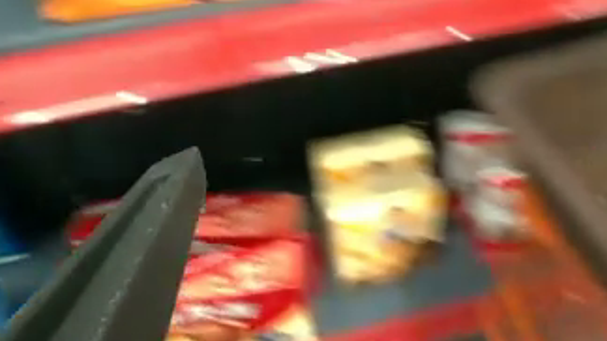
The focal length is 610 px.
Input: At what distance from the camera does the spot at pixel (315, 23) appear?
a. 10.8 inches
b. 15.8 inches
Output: b
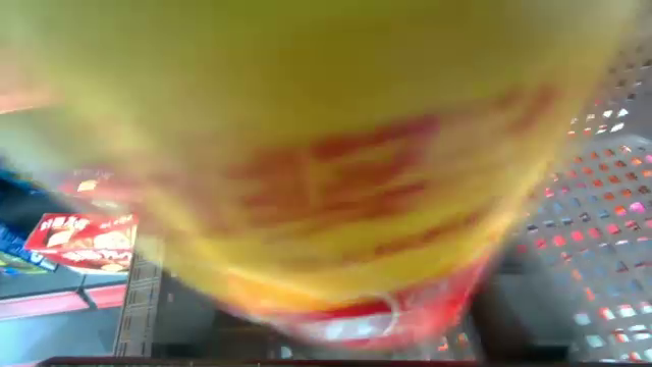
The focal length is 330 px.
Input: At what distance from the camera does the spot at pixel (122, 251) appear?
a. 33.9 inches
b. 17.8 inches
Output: b
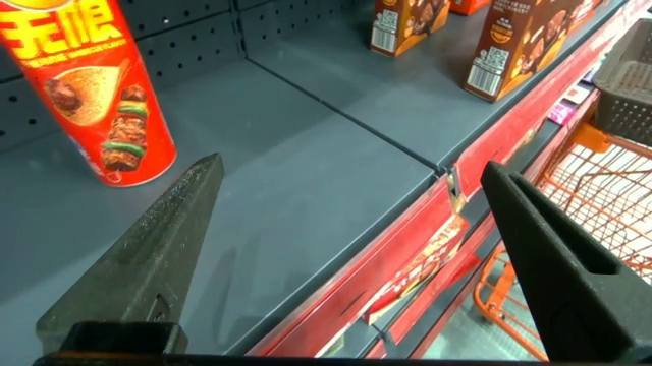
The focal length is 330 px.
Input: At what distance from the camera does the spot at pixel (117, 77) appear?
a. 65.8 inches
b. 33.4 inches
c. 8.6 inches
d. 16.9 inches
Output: c
